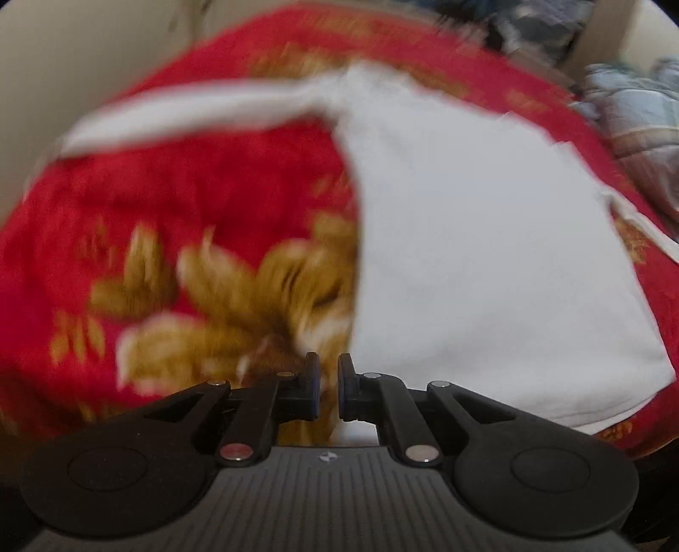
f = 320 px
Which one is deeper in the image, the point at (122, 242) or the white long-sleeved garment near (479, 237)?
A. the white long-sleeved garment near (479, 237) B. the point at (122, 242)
A. the white long-sleeved garment near (479, 237)
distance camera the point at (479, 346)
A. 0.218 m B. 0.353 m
A. 0.218 m
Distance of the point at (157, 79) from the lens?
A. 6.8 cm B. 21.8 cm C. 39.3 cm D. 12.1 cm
C. 39.3 cm
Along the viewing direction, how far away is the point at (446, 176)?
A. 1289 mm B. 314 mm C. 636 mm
B. 314 mm
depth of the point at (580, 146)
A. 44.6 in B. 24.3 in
B. 24.3 in
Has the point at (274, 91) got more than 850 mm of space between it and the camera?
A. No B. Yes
A. No
